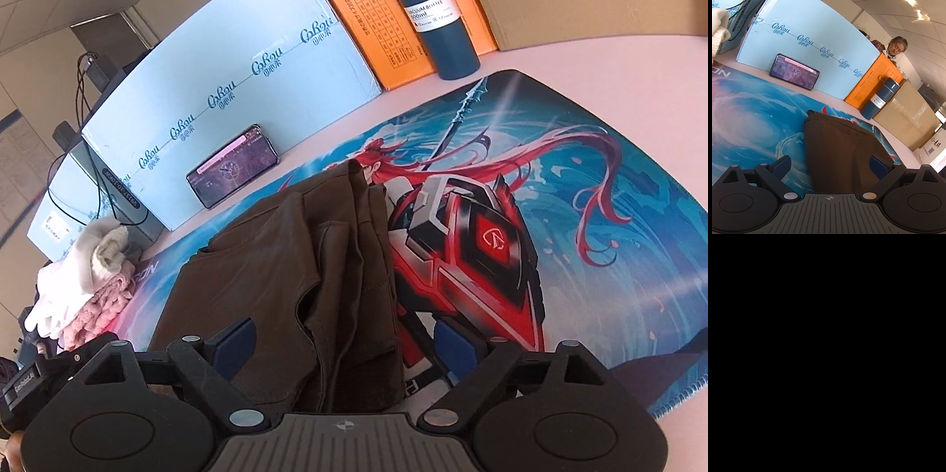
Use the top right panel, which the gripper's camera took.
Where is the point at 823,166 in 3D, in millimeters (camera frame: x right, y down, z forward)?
(-9, 74, 191)

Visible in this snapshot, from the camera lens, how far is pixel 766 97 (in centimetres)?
27.7

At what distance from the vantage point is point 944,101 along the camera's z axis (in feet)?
13.476

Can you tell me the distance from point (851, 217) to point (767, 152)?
0.163 meters

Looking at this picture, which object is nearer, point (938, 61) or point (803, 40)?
point (803, 40)

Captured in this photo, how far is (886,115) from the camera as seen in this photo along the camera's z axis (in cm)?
67.8

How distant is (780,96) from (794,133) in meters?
0.122

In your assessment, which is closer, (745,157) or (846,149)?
(745,157)

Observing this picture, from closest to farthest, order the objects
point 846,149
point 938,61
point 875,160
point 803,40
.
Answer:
point 875,160 < point 846,149 < point 803,40 < point 938,61

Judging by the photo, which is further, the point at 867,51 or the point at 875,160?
the point at 867,51

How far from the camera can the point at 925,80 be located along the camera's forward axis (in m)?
4.618

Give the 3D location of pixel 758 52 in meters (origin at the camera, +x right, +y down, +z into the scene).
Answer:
(-0.210, -0.194, 0.327)

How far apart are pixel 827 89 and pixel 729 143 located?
43.9cm

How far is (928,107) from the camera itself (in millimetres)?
635

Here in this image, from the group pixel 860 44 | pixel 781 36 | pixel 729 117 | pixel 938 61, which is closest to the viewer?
pixel 729 117

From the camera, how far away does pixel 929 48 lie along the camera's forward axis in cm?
248.0

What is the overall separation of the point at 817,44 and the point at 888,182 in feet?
1.406

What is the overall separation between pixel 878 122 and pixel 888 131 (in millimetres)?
82

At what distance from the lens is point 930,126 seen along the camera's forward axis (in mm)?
680

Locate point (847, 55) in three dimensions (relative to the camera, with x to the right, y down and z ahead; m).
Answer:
(0.067, -0.229, 0.462)

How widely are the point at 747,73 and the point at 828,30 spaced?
0.909ft

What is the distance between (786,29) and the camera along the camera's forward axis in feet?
1.040

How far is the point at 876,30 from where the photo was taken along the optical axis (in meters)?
3.619
